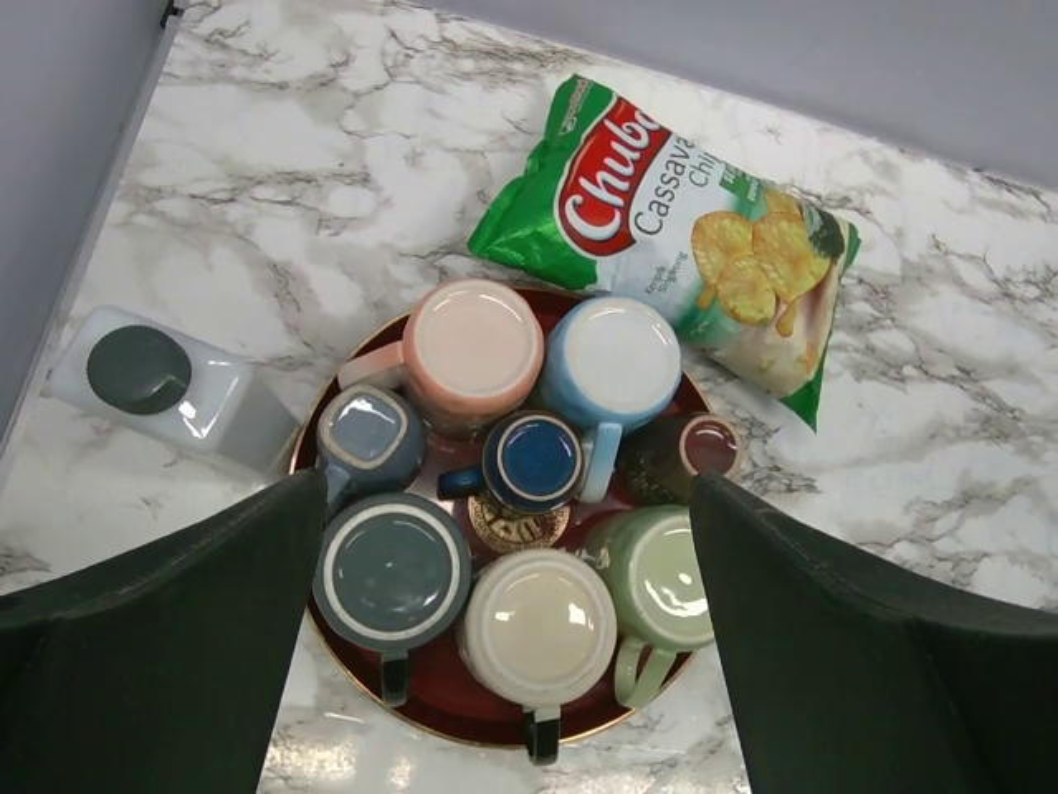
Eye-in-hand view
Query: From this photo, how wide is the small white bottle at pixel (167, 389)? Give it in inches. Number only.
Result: 1.8
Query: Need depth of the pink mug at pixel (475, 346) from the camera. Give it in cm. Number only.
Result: 37.5
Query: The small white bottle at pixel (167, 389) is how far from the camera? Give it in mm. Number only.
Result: 263
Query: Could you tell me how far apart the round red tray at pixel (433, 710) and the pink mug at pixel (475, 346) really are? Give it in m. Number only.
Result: 0.231
